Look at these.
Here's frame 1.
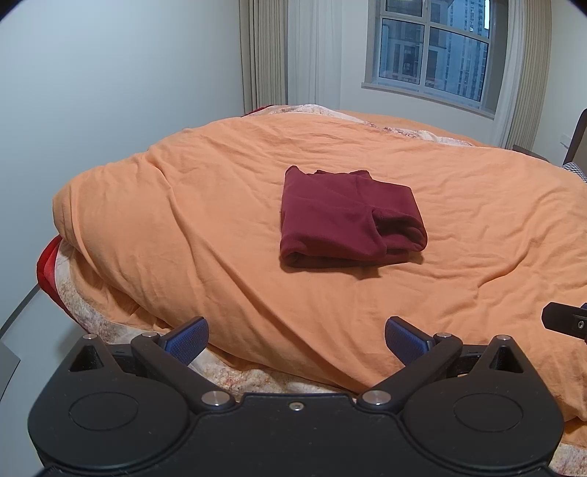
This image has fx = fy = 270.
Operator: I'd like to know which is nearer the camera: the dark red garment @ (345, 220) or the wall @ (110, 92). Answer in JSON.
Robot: {"estimate": "dark red garment"}
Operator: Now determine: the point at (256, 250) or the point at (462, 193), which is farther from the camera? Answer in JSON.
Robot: {"estimate": "point at (462, 193)"}
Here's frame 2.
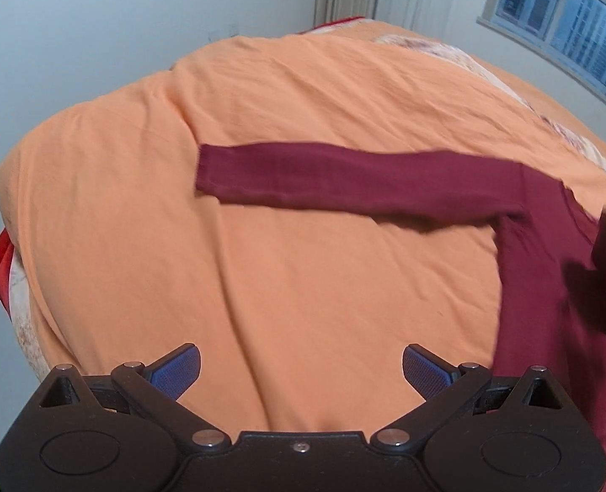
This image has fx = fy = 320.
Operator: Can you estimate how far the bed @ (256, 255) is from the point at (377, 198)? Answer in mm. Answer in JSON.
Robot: {"estimate_mm": 152}
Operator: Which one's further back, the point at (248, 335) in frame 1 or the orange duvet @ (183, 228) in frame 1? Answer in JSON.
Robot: {"estimate": "orange duvet @ (183, 228) in frame 1"}
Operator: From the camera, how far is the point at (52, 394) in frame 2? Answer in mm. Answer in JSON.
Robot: {"estimate_mm": 65}
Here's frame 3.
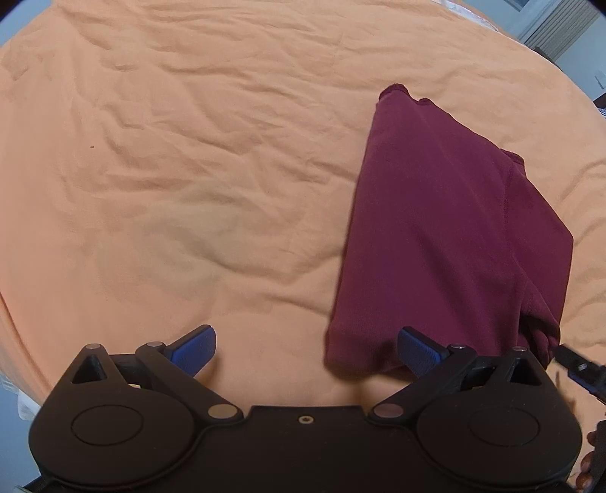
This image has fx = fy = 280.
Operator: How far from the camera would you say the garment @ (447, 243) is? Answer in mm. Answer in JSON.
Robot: {"estimate_mm": 216}
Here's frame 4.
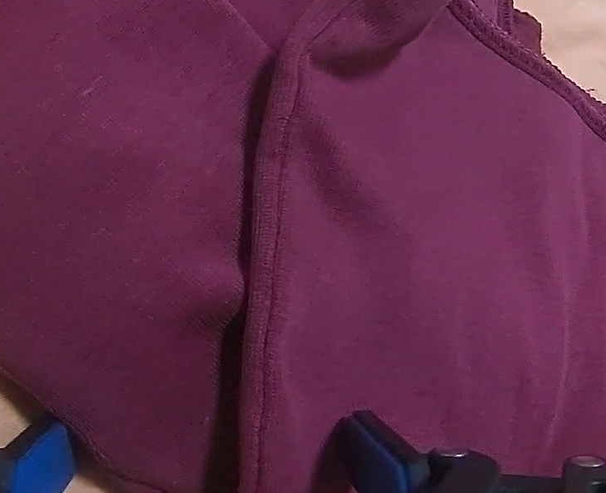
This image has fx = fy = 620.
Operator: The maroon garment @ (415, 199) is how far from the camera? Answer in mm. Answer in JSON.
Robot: {"estimate_mm": 188}
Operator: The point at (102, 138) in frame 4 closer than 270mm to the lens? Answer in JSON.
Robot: {"estimate": true}
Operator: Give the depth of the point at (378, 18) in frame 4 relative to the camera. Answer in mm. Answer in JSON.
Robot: {"estimate_mm": 171}
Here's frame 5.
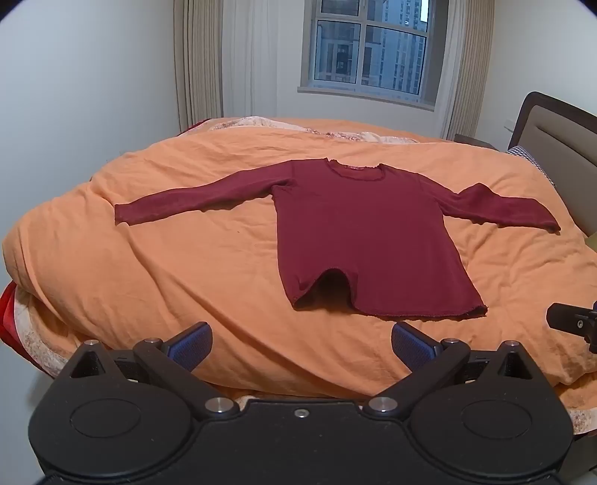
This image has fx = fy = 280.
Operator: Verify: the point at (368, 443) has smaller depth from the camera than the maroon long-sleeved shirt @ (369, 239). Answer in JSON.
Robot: {"estimate": true}
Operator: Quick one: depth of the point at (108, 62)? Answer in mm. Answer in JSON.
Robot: {"estimate_mm": 1280}
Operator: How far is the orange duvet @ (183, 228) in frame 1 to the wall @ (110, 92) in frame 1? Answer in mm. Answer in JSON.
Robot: {"estimate_mm": 1576}
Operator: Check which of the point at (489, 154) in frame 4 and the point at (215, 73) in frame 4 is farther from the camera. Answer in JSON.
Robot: {"estimate": "point at (489, 154) in frame 4"}
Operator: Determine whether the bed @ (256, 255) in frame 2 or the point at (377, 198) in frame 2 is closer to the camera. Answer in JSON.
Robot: {"estimate": "bed @ (256, 255) in frame 2"}
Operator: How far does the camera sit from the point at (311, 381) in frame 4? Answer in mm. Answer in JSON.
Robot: {"estimate_mm": 149}
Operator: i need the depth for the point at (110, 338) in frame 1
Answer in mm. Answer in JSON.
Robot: {"estimate_mm": 421}
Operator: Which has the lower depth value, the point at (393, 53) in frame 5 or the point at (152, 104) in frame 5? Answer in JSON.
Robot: {"estimate": "point at (152, 104) in frame 5"}
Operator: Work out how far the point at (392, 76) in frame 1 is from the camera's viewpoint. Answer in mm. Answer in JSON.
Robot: {"estimate_mm": 2608}
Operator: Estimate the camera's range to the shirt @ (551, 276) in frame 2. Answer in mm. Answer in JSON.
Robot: {"estimate_mm": 307}
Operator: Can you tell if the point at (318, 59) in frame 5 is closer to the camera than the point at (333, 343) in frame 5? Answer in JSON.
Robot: {"estimate": false}
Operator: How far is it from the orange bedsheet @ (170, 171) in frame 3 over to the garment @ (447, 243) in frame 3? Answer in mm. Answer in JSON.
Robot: {"estimate_mm": 244}
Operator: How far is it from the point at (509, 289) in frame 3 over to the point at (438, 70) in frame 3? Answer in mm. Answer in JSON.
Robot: {"estimate_mm": 319}
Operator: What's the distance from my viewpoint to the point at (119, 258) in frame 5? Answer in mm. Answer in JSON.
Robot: {"estimate_mm": 430}
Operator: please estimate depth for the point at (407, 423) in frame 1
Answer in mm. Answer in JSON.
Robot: {"estimate_mm": 49}
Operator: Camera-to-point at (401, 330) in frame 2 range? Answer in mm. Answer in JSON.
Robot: {"estimate_mm": 277}
